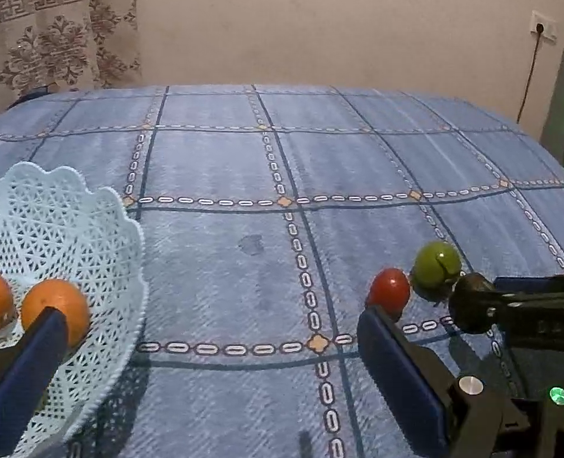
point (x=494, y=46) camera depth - 1083 mm
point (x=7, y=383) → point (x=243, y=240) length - 205 mm
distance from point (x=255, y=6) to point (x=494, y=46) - 917 mm
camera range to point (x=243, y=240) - 260 mm
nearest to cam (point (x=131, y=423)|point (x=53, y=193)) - point (x=131, y=423)
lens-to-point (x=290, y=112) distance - 440 mm
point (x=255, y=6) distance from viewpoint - 956 mm
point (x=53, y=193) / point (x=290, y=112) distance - 313 mm
